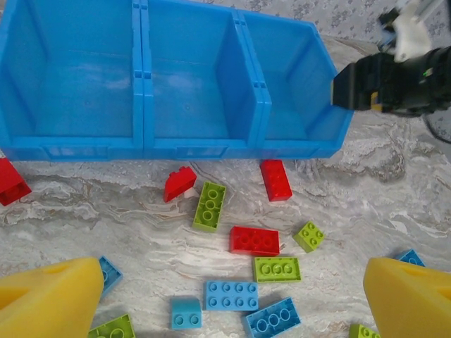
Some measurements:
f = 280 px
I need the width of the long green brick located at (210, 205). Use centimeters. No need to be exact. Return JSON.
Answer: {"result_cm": 3}
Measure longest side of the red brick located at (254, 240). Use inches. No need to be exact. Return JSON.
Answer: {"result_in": 3}
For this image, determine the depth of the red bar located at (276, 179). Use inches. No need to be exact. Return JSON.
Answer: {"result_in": 17}
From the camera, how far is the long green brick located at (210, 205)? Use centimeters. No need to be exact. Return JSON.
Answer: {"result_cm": 38}
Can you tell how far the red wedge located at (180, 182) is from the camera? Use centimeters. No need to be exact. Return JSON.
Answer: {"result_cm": 36}
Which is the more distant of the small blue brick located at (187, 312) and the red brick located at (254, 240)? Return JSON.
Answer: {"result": "red brick"}
